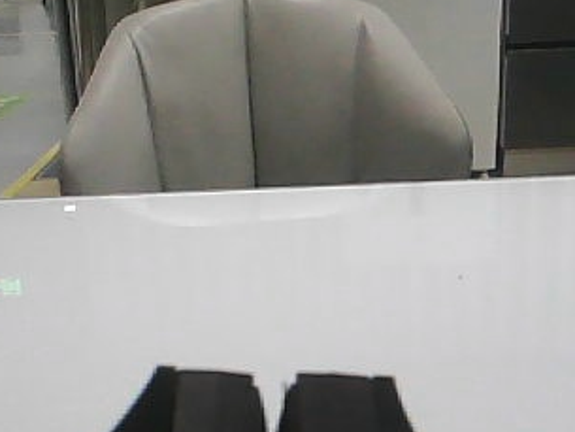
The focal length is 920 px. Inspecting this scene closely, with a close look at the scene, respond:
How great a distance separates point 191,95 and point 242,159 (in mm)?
105

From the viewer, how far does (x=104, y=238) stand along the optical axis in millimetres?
785

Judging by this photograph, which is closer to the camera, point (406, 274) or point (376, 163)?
point (406, 274)

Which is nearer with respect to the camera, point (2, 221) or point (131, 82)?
point (2, 221)

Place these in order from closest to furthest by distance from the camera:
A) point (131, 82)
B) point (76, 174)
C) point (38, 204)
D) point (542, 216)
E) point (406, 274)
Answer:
point (406, 274) → point (542, 216) → point (38, 204) → point (76, 174) → point (131, 82)

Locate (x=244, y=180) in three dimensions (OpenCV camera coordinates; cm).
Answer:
(-5.6, -4.6, 119.2)

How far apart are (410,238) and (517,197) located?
0.15 m

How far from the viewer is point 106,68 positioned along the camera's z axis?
3.708 feet

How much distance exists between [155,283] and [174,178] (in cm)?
47.8

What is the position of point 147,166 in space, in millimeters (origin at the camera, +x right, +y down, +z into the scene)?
(-171, -60, 1128)

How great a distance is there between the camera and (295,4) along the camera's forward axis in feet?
3.93

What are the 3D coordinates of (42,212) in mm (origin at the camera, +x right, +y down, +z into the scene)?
(-229, -3, 864)

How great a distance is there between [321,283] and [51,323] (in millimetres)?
193

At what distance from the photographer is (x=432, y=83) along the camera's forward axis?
3.726 ft

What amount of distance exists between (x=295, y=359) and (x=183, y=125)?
2.097 feet

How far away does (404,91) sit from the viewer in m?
1.12

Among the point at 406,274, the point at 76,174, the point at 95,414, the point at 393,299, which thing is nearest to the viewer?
the point at 95,414

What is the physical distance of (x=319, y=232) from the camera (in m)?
0.78

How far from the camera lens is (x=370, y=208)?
0.84 meters

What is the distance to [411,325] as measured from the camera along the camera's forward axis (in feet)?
1.98

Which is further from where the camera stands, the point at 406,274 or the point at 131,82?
the point at 131,82

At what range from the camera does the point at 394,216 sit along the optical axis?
816mm

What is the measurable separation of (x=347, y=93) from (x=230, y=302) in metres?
0.57
